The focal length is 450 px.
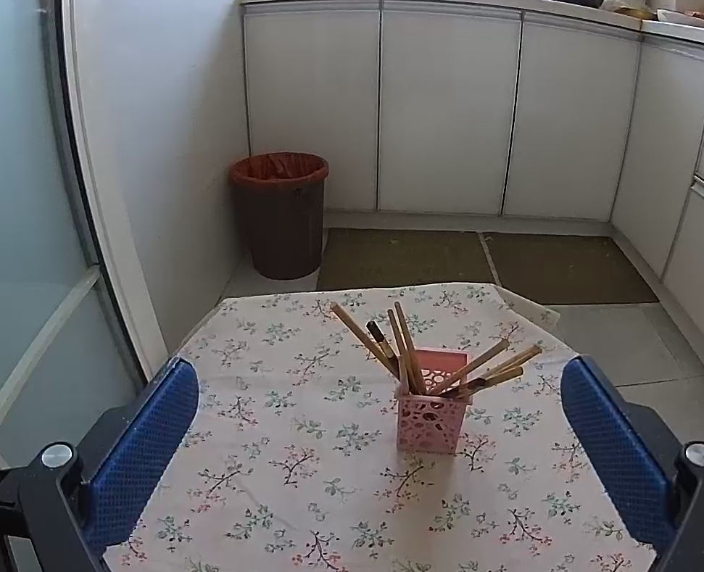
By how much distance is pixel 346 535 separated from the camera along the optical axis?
15.52 inches

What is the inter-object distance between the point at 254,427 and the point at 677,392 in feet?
2.979

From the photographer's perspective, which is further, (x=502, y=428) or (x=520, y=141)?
(x=520, y=141)

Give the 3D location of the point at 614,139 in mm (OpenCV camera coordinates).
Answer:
(821, -444, 1170)

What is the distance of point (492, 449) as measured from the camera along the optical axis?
473 millimetres

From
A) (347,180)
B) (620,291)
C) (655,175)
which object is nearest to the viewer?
(655,175)

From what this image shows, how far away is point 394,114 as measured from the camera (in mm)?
1213

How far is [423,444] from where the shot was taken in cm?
47.3

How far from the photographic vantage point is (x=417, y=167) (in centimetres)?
130.3

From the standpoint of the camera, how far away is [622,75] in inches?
41.41

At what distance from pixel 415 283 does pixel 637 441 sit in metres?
1.150

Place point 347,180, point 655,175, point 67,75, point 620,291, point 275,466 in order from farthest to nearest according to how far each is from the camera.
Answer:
point 347,180
point 620,291
point 655,175
point 275,466
point 67,75

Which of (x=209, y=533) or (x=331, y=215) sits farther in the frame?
(x=331, y=215)

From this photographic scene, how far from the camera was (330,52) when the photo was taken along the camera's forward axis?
1121 millimetres

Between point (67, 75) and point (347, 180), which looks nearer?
point (67, 75)

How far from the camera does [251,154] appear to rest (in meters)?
1.317

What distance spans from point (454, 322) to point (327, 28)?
900mm

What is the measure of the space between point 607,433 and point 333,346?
54.9 cm

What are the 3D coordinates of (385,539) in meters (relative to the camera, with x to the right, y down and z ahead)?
(0.028, 0.251, 0.389)

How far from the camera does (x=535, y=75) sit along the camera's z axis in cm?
109.7

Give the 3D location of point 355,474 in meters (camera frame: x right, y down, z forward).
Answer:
(0.001, 0.206, 0.458)

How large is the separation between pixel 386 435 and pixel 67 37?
0.552 metres

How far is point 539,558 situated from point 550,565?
0.045 feet
